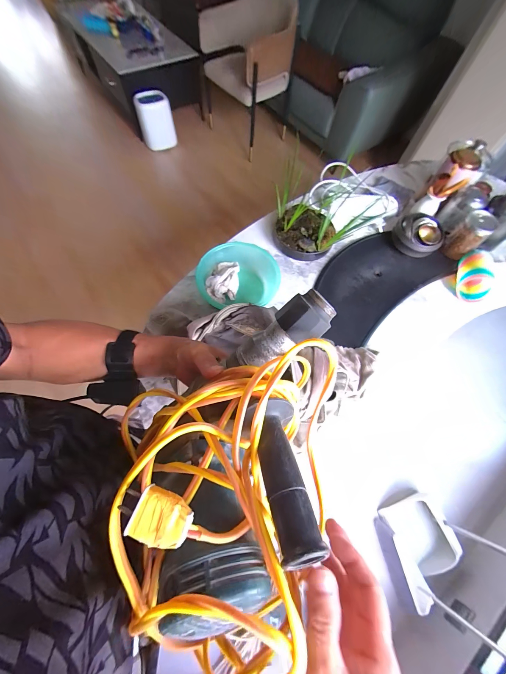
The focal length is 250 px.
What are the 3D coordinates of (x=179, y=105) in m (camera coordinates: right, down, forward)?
(-0.500, -1.566, 1.677)

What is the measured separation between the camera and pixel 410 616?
3.252 feet

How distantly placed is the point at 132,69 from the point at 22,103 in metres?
1.038

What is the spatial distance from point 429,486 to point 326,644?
1.279m

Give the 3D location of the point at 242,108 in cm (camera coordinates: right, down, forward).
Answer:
(-7.0, -147.2, 159.7)

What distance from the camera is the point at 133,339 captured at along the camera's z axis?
0.362 meters

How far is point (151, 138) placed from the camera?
1.874 m

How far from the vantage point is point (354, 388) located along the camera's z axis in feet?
1.887

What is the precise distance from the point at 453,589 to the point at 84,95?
3.682 meters

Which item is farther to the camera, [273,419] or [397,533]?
[397,533]

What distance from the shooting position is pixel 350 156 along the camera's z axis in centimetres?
208.1

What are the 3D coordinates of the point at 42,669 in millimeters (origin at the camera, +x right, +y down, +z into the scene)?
(-117, 184, 137)

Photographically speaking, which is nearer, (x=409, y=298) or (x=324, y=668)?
(x=324, y=668)

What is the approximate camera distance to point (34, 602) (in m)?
0.151

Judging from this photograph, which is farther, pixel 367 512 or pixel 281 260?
pixel 367 512

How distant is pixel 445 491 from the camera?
1101 millimetres

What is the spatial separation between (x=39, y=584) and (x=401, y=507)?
1.394 metres

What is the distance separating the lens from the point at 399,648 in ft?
3.053

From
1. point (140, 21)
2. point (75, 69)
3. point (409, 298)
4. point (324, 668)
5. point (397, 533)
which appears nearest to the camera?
point (324, 668)

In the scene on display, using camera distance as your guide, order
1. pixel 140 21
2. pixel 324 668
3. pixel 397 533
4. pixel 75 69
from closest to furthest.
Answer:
pixel 324 668
pixel 397 533
pixel 140 21
pixel 75 69

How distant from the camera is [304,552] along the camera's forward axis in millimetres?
163

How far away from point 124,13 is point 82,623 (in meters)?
2.168

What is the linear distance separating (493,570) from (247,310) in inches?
55.66
